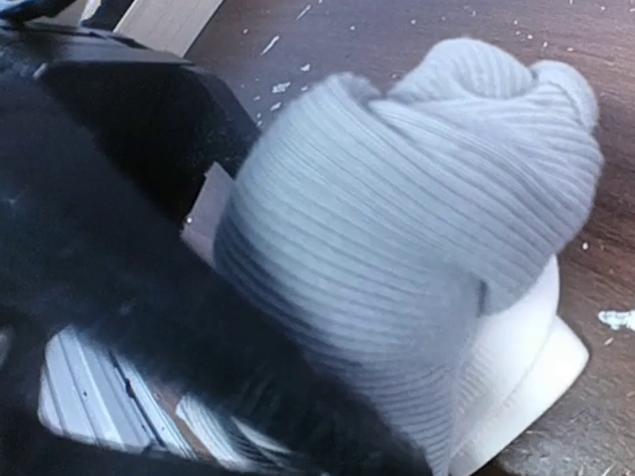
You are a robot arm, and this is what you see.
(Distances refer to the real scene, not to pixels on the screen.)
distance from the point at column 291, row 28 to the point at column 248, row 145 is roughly 5.1 inches
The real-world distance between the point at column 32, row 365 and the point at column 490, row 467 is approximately 3.5 inches.
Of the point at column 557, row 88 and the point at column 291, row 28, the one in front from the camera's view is the point at column 557, row 88.
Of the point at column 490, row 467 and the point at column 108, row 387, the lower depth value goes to the point at column 490, row 467.
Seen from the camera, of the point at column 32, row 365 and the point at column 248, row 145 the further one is the point at column 248, row 145.
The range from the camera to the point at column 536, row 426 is 3.3 inches.
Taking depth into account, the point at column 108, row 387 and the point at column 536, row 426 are 7.6 inches apart.
